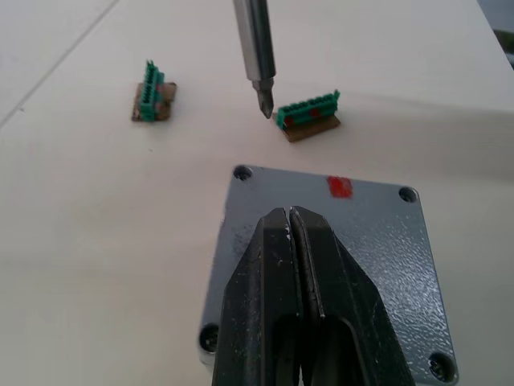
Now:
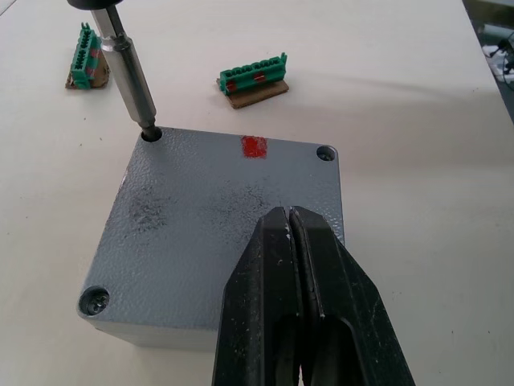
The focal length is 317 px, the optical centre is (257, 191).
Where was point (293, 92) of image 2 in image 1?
[345, 126]
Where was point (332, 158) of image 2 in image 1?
[413, 199]
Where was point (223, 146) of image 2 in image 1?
[311, 186]
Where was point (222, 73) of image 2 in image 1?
[280, 109]
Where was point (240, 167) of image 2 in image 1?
[330, 207]
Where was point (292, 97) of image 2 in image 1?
[346, 131]
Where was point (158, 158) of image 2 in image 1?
[253, 197]
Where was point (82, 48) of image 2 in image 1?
[148, 84]
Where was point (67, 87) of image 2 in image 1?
[133, 119]
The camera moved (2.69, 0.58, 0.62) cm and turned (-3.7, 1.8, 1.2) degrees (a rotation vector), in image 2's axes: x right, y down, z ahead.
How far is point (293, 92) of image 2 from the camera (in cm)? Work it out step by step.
Same point in image 1: (345, 126)
Lens distortion: small
With the camera's turn undone = (345, 126) rotated by (3.7, -1.8, -1.2) degrees = (334, 103)
Shift in x = 334 - 293 = 41 px
Pixels from centre = 334 - 257 = 77 px
Depth = (focal length * move right - pixels from centre * move ahead) / shift = (317 * 2.69 - 77 * 0.62) / 41 = (852.73 - 47.74) / 41 = 804.99 / 41 = 19.6 cm
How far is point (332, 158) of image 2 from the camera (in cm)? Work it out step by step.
Same point in image 1: (413, 199)
Lens distortion: small
With the camera's turn undone = (413, 199) rotated by (3.7, -1.8, -1.2) degrees = (401, 175)
Shift in x = 401 - 332 = 69 px
Pixels from centre = 401 - 257 = 144 px
Depth = (focal length * move right - pixels from centre * move ahead) / shift = (317 * 2.69 - 144 * 0.62) / 69 = (852.73 - 89.28) / 69 = 763.45 / 69 = 11.1 cm
